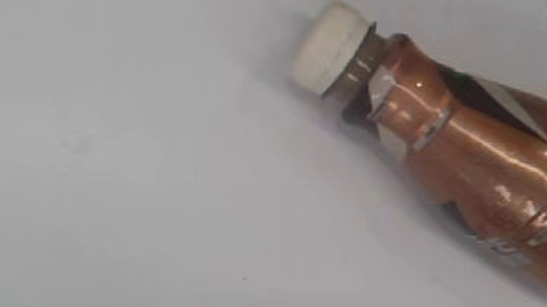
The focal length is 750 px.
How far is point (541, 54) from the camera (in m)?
0.318
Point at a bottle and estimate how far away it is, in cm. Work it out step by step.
Location: (526, 177)
Opposite edges: (454, 221), (541, 99)
Apparent span = sqrt((541 - 454)**2 + (221 - 99)**2) = 150 px
Actual span ~ 5.2 cm
Depth = focal length * actual span / apparent span = 750 * 5.2 / 150 = 26.0 cm
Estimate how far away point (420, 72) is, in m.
0.265
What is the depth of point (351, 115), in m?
0.279
